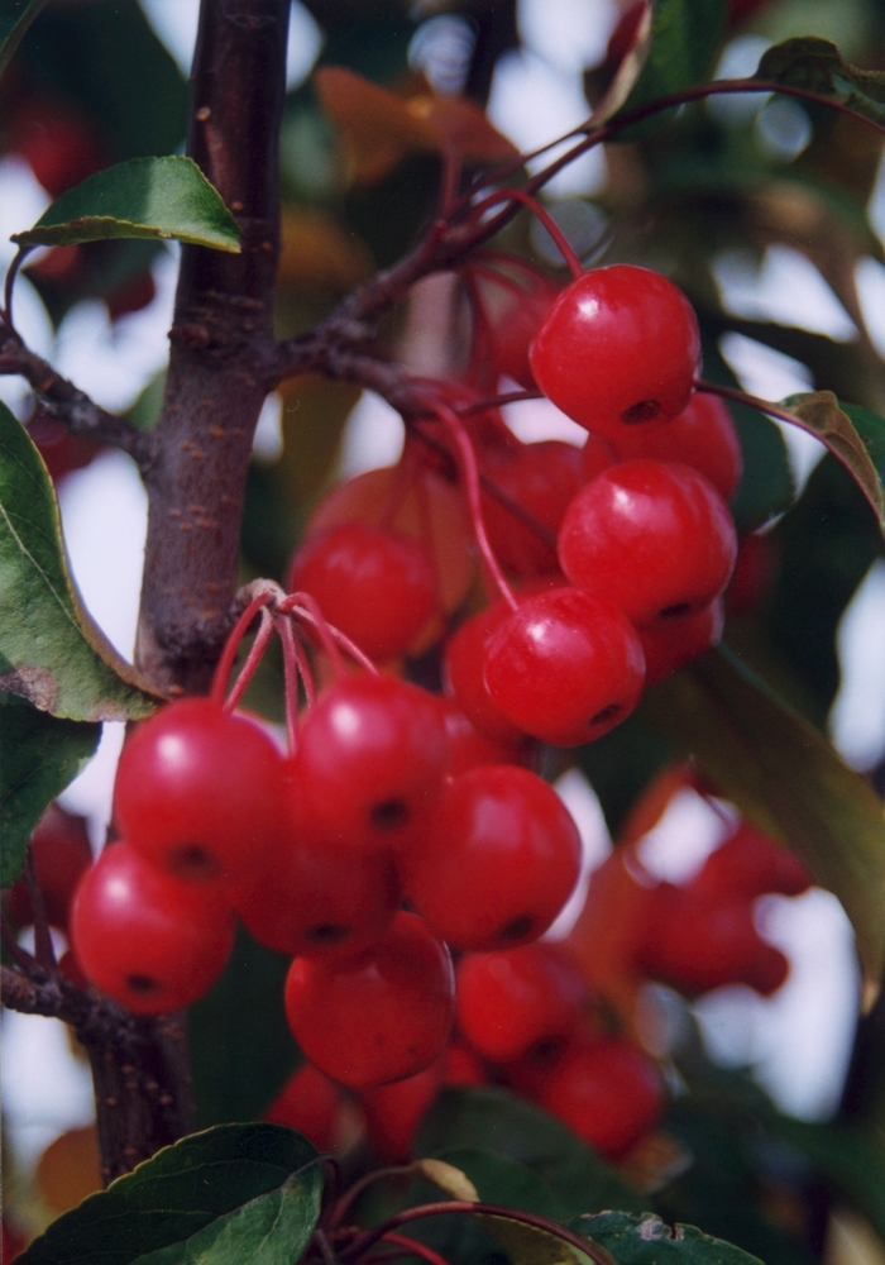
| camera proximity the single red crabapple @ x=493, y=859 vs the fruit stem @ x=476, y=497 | the single red crabapple |
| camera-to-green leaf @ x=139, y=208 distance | 137 mm |
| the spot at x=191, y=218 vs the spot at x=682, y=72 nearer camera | the spot at x=191, y=218 |
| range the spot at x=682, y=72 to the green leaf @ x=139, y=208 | 55 mm |
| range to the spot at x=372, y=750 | 119 mm |
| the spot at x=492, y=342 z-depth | 181 mm |
